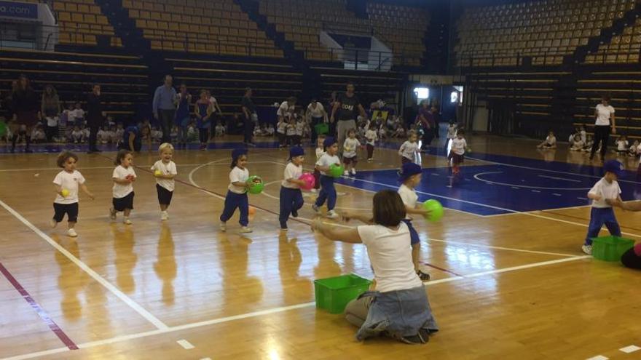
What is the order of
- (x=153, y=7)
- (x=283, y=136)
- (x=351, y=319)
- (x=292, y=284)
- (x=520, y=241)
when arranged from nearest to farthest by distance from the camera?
(x=351, y=319) < (x=292, y=284) < (x=520, y=241) < (x=283, y=136) < (x=153, y=7)

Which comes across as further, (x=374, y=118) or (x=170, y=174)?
(x=374, y=118)

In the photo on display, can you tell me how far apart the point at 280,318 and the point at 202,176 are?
887 cm

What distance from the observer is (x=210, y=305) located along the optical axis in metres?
5.93

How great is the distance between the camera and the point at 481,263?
7.65 meters

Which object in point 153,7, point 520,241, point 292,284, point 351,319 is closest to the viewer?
point 351,319

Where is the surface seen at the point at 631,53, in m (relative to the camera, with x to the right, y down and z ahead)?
(11.41, -4.65, 23.72)

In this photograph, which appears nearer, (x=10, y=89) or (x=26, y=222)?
(x=26, y=222)

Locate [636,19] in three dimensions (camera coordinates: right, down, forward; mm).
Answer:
(12517, -6366, 25594)

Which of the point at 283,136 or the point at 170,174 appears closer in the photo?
the point at 170,174

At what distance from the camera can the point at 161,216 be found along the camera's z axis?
981 cm

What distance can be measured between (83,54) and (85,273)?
1762 cm

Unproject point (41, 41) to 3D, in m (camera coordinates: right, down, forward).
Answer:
(-10.06, -4.99, 23.31)

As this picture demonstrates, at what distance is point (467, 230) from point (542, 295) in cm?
309

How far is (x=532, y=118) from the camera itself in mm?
27734

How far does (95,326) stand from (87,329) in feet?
0.27

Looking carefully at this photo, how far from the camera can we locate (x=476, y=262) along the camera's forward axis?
7.71 metres

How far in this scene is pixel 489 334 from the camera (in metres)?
5.34

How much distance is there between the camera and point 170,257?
761 centimetres

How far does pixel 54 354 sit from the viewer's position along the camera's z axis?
15.5 feet

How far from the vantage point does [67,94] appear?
22.1 metres

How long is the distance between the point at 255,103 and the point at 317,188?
14814mm

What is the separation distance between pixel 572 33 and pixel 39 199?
946 inches
